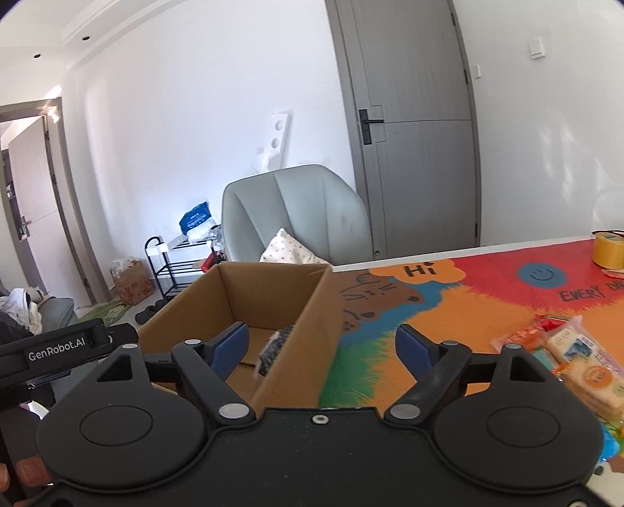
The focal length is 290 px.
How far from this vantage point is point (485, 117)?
144.3cm

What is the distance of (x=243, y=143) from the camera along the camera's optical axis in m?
1.80

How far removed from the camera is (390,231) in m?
1.96

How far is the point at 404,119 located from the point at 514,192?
0.82m

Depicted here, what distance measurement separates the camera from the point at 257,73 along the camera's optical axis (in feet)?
5.27

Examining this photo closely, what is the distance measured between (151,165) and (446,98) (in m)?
2.19

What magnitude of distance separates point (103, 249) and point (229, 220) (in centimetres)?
221.4

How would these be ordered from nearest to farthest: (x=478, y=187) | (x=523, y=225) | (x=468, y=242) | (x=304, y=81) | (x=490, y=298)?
(x=490, y=298) < (x=523, y=225) < (x=304, y=81) < (x=478, y=187) < (x=468, y=242)

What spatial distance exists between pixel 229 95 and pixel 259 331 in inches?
72.55

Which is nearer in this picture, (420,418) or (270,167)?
(420,418)

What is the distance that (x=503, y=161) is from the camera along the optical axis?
134.8 cm

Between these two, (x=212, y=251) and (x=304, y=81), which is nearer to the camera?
(x=304, y=81)

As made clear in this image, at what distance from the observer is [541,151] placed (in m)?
0.96

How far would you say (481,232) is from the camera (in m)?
1.87

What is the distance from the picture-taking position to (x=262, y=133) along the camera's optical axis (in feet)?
5.81

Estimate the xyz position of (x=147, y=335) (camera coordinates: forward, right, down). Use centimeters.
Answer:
(24.1, -17.0, 7.6)

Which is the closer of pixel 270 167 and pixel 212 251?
pixel 270 167

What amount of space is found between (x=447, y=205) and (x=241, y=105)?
1551mm

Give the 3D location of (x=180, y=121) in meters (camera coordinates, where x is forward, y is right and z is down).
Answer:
(1.765, -1.011, -0.982)

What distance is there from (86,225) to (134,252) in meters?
0.56

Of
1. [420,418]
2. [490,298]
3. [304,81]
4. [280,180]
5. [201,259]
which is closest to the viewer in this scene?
[420,418]

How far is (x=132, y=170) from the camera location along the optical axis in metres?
1.94

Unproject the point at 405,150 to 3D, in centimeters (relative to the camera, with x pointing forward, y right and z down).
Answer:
(173.2, 54.0, -68.6)
